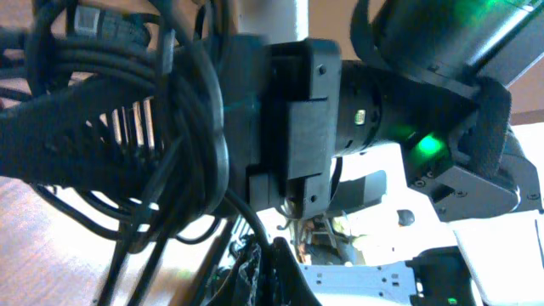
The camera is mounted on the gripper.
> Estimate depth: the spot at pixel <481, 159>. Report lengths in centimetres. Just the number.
14.4
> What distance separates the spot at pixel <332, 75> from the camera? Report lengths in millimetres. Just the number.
90
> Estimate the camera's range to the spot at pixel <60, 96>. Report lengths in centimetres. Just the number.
8.6
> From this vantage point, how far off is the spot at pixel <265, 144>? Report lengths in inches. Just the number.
4.1
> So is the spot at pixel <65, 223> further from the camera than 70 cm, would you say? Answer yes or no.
no
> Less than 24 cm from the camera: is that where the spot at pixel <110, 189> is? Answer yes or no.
yes
